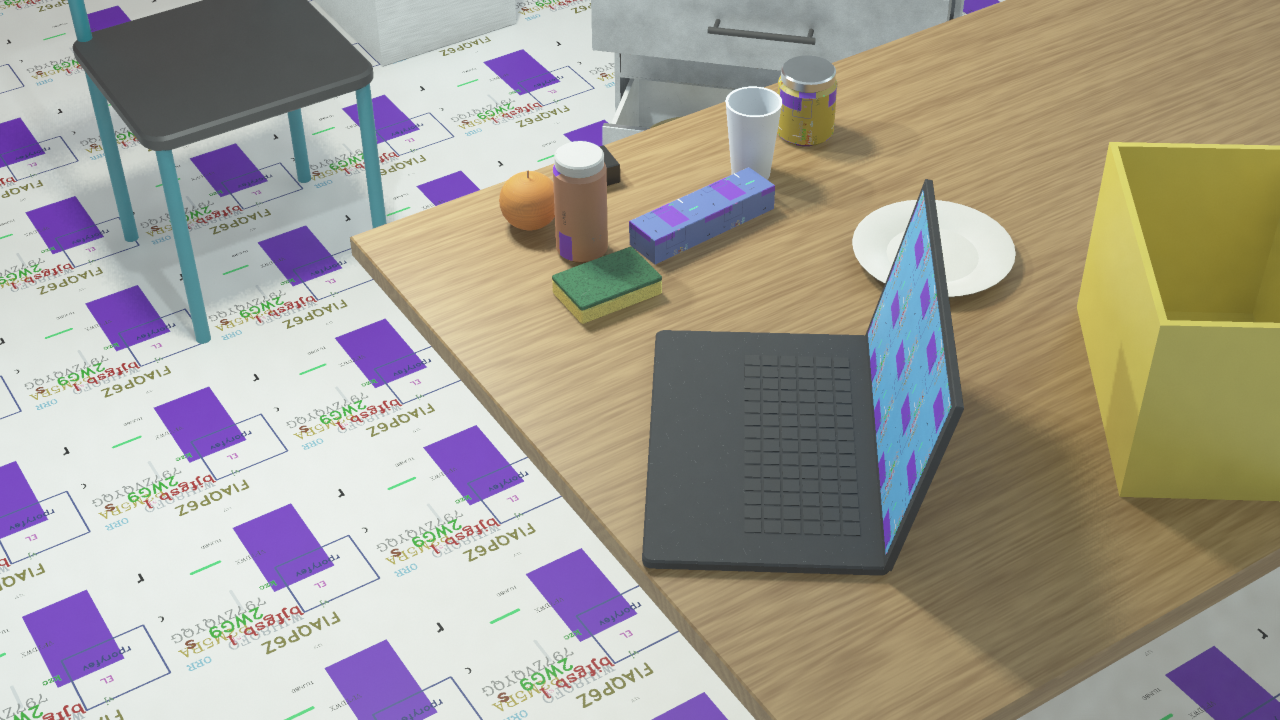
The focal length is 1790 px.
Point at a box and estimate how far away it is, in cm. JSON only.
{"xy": [701, 215], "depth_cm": 207.4}
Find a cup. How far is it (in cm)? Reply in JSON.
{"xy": [752, 128], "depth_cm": 211.9}
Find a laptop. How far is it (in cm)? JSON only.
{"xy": [805, 431], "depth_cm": 182.6}
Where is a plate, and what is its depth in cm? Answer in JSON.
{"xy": [963, 242], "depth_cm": 208.4}
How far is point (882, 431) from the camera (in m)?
1.786
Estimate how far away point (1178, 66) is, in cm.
238.6
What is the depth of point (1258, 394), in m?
1.676
